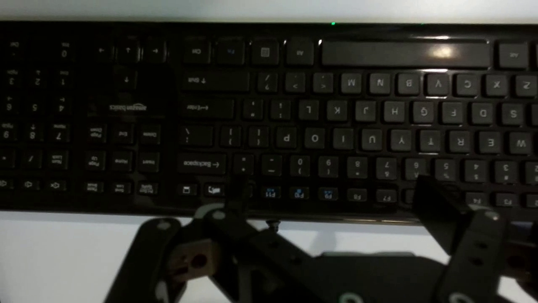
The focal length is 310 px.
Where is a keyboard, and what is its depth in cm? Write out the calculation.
Pixel: (157, 110)
Endpoints: (268, 218), (269, 24)
Size in the image = sqrt((269 - 268)^2 + (218 - 24)^2) = 194 px
Actual size ≈ 13.5 cm
Distance = focal length * actual size / size in the image = 310 * 13.5 / 194 = 21.6 cm
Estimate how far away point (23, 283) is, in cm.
23.4
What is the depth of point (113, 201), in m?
0.213
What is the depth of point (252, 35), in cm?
21.6
